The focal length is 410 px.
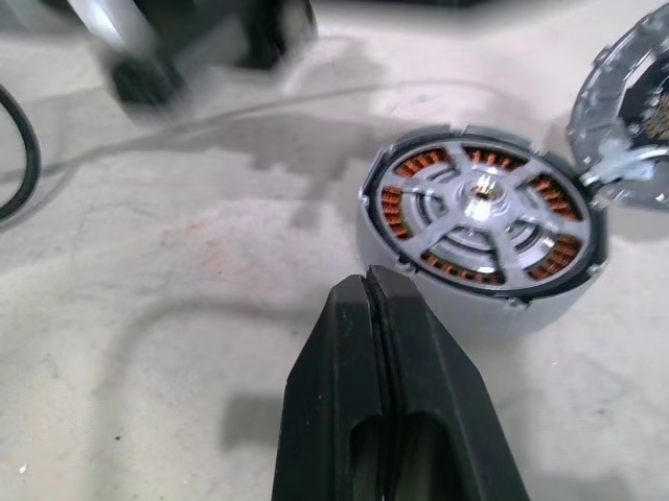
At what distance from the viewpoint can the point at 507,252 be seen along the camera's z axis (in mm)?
139

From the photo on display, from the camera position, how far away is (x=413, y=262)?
137 mm

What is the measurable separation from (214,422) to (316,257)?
0.235ft

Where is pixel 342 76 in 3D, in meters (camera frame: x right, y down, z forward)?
(0.007, -0.103, 0.244)

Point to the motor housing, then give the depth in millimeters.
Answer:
(480, 220), 146 millimeters

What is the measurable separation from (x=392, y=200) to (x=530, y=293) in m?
0.06

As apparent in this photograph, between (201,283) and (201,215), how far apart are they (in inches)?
1.42

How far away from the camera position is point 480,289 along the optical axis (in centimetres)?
13.0

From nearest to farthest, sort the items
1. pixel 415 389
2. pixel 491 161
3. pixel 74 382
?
pixel 415 389, pixel 74 382, pixel 491 161

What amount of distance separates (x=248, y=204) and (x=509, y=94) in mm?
160

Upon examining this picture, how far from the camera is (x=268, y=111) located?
226mm

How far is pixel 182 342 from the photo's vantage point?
0.14m

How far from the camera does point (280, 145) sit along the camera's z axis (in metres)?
0.21

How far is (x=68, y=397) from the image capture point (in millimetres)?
132

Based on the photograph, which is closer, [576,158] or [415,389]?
[415,389]

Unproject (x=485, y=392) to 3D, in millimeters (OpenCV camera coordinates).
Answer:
(25, 22, 65)

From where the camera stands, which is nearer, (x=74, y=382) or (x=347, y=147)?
(x=74, y=382)

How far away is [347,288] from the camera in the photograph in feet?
0.29

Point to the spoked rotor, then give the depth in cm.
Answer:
(492, 203), 15.1 cm
